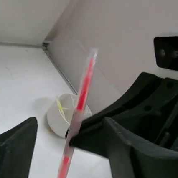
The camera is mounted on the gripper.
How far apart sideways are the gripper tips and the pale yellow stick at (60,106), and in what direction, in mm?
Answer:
Best guess: 43 mm left.
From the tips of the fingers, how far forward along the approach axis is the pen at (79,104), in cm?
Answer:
Roughly 0.7 cm.
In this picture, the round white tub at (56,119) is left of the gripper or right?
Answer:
Hmm, left.
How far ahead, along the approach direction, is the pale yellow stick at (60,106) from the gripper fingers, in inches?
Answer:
9.3 in ahead.
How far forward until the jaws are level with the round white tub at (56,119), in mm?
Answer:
I'd say 211 mm.
